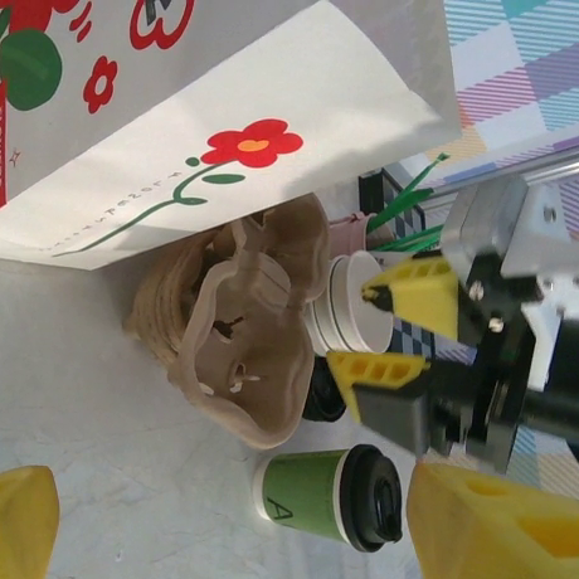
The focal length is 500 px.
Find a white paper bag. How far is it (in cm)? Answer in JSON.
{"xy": [110, 129], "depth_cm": 17.8}
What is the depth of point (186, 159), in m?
0.203
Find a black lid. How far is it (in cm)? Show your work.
Location: (369, 483)
Edge pixels: (371, 446), (371, 551)
Apparent size = 551 - 446 = 105 px
Real size ≈ 8.6 cm
Depth = focal length × real size / apparent size = 500 × 8.6 / 105 = 41.0 cm
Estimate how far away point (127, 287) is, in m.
0.402
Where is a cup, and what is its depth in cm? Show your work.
Location: (341, 496)
Edge pixels: (327, 451), (327, 536)
Apparent size = 536 - 451 = 85 px
Real size ≈ 7.1 cm
Depth = focal length × real size / apparent size = 500 × 7.1 / 85 = 41.8 cm
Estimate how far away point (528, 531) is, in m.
0.069
